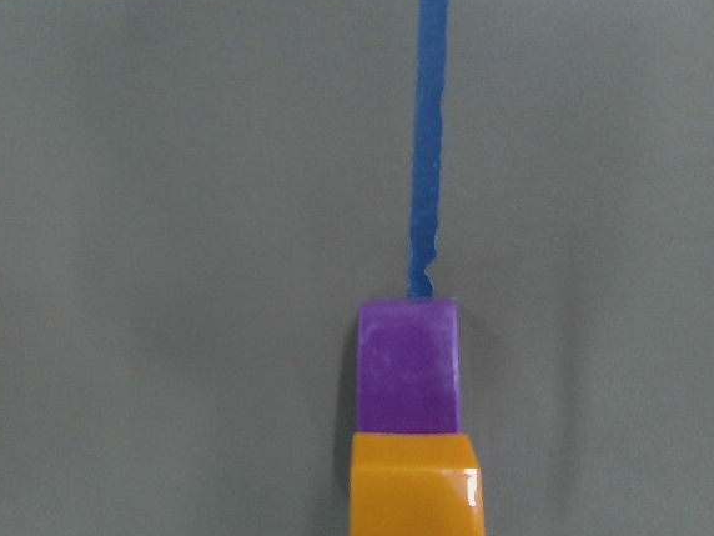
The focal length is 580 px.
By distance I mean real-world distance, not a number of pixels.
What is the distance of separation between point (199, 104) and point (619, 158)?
5.83 inches

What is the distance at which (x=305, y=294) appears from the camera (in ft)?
0.686

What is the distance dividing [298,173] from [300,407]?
8.5 centimetres

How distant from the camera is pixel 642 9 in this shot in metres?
0.188

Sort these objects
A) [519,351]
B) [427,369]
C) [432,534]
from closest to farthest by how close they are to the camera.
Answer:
[432,534] → [427,369] → [519,351]

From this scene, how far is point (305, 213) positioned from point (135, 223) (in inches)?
2.53

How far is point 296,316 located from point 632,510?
13.5cm

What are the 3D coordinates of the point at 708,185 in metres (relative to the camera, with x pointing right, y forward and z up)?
(0.116, 0.189, 0.027)

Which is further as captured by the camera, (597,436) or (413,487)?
(597,436)

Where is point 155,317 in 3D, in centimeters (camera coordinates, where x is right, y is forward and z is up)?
(-7.5, 21.7, -1.9)

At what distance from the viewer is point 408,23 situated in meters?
0.198

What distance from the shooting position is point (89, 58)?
214 mm

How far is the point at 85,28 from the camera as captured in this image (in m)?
0.213

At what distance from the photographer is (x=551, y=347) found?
0.199 m

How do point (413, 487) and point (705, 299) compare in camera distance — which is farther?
point (705, 299)

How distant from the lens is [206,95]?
8.24 inches

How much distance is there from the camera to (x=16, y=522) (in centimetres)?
23.0

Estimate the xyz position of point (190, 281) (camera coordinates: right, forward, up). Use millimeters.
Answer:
(-62, 214, -5)

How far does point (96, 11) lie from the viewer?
213 mm

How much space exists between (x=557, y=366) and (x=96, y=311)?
0.557ft

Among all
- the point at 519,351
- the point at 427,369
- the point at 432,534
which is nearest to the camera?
the point at 432,534

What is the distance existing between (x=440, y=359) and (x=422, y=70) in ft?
0.323
